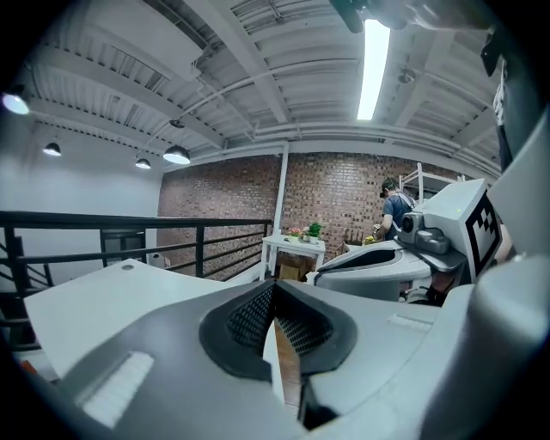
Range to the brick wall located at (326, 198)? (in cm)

225.0 centimetres

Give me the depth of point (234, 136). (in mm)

2948 millimetres

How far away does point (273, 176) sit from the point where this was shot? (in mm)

2610 millimetres

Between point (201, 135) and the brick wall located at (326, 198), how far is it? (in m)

2.983 metres

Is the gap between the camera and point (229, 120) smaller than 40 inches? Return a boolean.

False

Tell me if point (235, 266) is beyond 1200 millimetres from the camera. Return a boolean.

True

